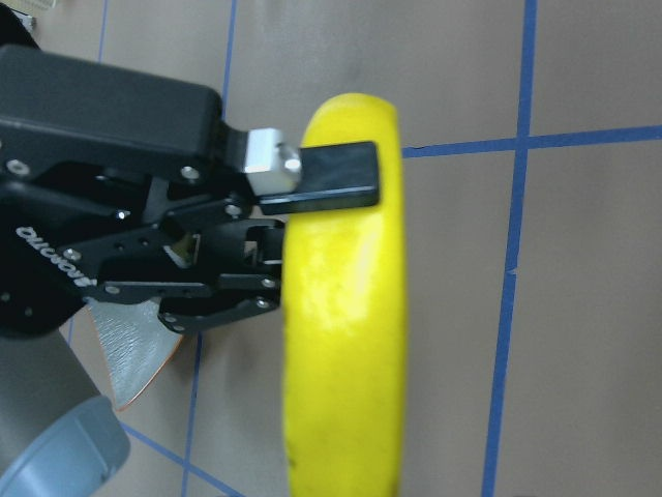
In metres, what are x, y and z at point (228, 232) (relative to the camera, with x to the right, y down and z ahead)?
(-0.044, -0.006, 0.205)

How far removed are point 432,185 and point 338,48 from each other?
200 mm

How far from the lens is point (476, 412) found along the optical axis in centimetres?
39.3

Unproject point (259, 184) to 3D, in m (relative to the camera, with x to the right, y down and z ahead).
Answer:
(-0.023, -0.020, 0.153)

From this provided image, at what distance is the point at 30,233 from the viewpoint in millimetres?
177

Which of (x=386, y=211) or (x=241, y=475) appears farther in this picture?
(x=241, y=475)

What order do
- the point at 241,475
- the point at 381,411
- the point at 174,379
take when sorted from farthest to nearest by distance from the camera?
the point at 174,379, the point at 241,475, the point at 381,411

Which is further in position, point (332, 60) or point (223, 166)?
point (332, 60)

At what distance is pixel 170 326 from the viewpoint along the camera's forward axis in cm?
22.6

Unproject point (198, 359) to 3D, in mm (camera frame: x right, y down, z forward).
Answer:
(-178, 151, 639)

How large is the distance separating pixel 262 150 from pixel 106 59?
895 millimetres

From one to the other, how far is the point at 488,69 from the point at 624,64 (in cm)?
10.3

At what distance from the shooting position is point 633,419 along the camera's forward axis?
324 mm

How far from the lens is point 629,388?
1.071 feet

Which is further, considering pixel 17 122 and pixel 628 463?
pixel 628 463

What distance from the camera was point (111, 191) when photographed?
166mm

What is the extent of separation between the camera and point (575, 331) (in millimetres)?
351

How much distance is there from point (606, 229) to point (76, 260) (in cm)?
33.7

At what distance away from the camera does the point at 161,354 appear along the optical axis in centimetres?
60.0

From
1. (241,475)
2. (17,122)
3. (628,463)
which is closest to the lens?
(17,122)

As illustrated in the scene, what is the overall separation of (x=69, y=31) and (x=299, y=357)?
111.4 cm

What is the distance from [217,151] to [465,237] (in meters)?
0.31

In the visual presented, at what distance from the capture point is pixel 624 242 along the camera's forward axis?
0.34m
